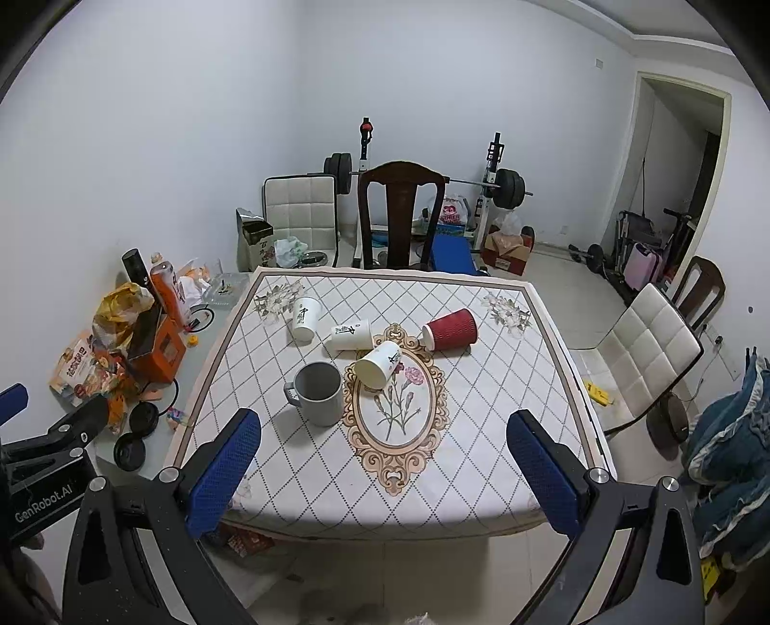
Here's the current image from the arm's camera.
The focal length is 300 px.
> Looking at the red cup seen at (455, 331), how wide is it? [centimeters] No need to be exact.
Around 7 centimeters, I'd say.
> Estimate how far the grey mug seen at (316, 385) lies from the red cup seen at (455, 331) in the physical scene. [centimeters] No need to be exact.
Somewhere around 32 centimeters.
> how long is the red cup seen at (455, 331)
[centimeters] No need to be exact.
12 centimeters, roughly.
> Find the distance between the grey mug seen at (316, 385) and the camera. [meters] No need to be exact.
0.53 meters.
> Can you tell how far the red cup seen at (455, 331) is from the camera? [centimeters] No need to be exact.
About 64 centimeters from the camera.
